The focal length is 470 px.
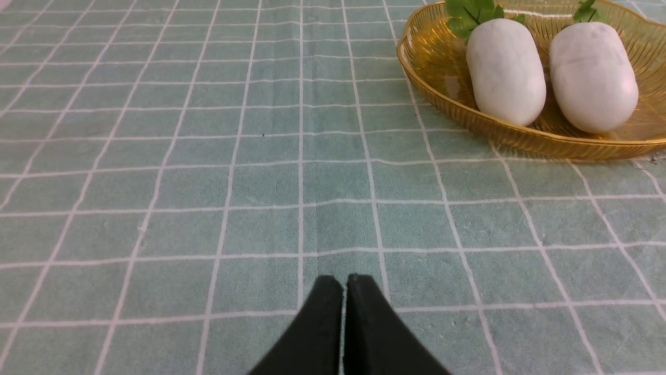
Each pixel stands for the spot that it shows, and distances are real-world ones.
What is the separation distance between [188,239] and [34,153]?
0.488 ft

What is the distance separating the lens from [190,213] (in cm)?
29.7

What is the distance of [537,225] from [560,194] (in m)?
0.038

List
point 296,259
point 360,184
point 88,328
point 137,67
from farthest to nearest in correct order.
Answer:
point 137,67 > point 360,184 > point 296,259 > point 88,328

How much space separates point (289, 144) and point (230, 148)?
44 mm

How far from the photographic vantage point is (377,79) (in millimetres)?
427

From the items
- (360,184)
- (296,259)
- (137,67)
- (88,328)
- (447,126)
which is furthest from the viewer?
(137,67)

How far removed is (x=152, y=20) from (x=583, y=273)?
47.6 centimetres

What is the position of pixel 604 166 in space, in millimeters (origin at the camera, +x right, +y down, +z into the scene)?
(192, -19, 338)

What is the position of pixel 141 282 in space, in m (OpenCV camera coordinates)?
(-0.106, 0.049, 0.258)

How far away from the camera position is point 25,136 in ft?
1.151

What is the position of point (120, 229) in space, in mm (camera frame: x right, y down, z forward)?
(-130, 22, 286)

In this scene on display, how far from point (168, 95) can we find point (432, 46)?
24.1cm

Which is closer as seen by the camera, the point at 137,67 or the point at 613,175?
the point at 613,175

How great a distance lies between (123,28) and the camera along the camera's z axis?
0.492 m

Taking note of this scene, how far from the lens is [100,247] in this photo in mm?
275

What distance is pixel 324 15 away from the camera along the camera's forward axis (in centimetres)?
52.5

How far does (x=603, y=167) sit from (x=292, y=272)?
0.235m

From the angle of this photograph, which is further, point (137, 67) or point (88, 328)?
point (137, 67)

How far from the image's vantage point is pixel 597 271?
0.271 metres

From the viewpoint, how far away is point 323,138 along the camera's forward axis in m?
0.360

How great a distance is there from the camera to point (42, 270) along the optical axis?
0.262 metres

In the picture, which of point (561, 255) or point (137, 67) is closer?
point (561, 255)
